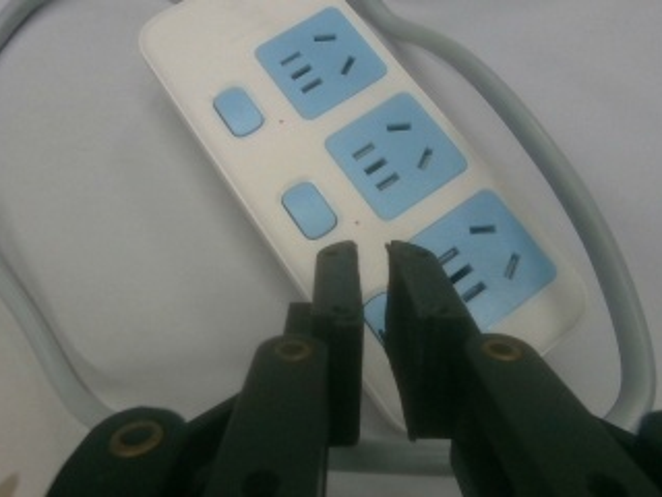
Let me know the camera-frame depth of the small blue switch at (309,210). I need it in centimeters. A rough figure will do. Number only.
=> 14
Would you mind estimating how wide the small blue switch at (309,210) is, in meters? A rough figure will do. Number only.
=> 0.01
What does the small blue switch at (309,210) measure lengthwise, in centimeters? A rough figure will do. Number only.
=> 2
